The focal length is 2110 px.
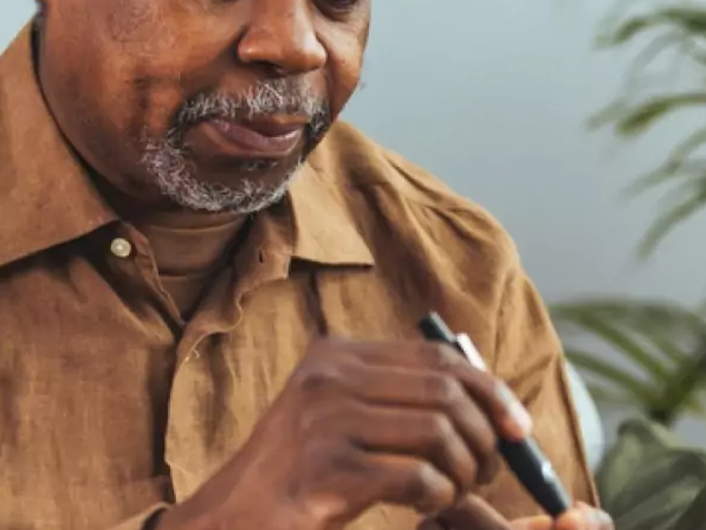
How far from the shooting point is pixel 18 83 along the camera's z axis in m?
1.42

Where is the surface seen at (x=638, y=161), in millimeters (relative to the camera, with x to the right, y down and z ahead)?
(342, -124, 2538)

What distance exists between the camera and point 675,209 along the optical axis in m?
2.50

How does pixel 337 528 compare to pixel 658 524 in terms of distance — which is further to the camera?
pixel 658 524

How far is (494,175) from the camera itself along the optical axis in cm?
243

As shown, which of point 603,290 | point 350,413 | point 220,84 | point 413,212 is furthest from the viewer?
point 603,290

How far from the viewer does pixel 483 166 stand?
2.42 m

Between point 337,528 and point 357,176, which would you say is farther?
point 357,176

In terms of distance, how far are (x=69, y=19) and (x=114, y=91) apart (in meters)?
0.07

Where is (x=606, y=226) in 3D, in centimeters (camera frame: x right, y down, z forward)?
(30, -5, 253)

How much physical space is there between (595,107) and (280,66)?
4.10 feet

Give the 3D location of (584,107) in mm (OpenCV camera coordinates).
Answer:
(272, -185, 2484)

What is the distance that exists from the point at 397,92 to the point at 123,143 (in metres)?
1.03

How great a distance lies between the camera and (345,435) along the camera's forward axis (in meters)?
0.98

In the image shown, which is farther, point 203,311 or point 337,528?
point 203,311

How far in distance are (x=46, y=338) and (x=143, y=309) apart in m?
0.08

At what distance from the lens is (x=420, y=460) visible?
99 centimetres

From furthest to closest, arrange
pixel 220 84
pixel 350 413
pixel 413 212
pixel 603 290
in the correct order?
pixel 603 290 → pixel 413 212 → pixel 220 84 → pixel 350 413

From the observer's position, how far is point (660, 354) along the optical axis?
258 cm

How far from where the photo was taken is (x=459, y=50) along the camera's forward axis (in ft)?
7.81

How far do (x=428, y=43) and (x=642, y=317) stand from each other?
1.28 ft

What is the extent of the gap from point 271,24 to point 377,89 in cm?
104

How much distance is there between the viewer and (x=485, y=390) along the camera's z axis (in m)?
1.01
